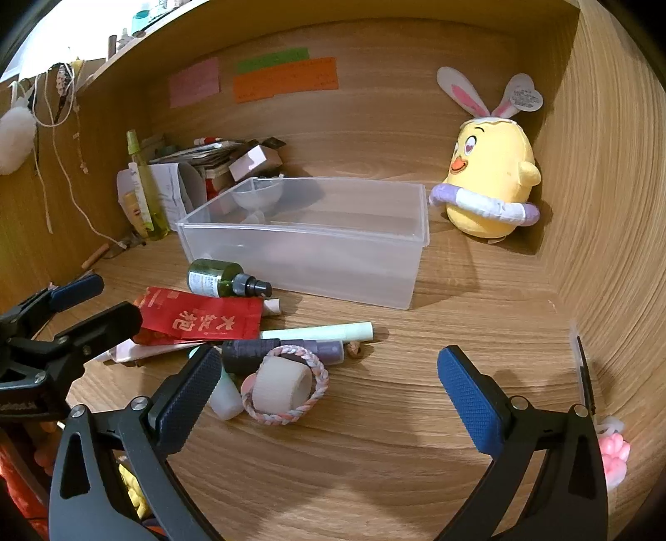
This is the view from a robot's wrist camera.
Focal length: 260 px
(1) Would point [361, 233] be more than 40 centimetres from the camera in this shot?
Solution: no
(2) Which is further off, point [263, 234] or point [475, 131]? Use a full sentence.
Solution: Of point [263, 234] and point [475, 131], the more remote from the camera is point [475, 131].
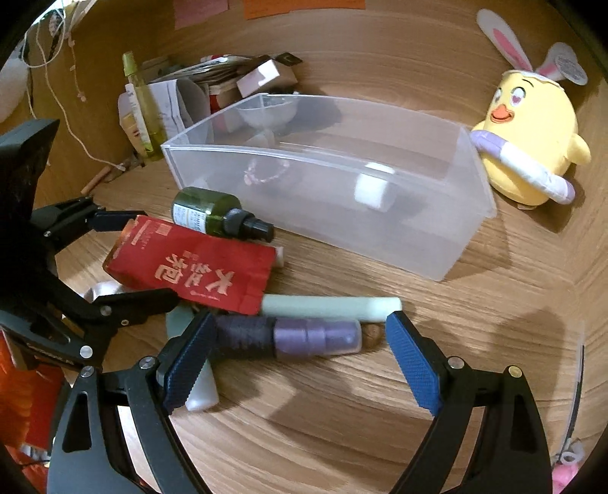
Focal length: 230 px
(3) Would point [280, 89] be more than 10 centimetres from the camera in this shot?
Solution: yes
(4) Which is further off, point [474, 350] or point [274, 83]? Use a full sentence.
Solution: Of point [474, 350] and point [274, 83], the more remote from the camera is point [274, 83].
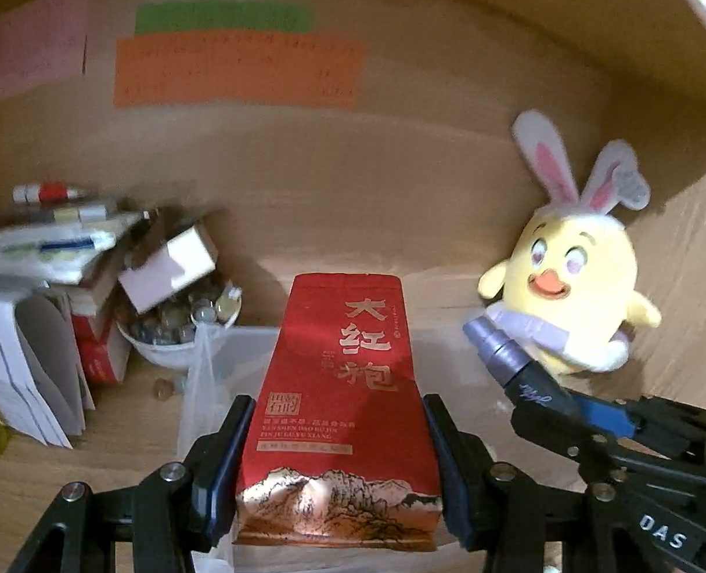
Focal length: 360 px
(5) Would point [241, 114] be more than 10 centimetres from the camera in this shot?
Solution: yes
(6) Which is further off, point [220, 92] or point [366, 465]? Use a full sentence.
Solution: Of point [220, 92] and point [366, 465], the more remote from the camera is point [220, 92].
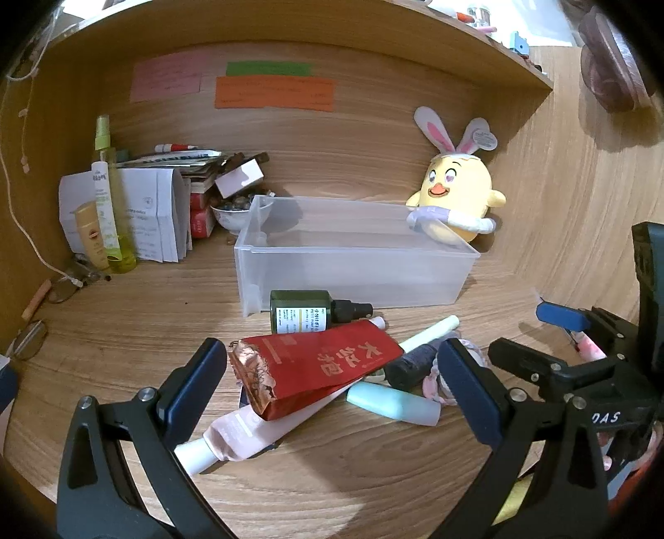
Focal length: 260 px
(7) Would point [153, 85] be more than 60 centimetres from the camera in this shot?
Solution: no
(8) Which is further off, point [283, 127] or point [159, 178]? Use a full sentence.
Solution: Of point [283, 127] and point [159, 178], the more remote from the camera is point [283, 127].
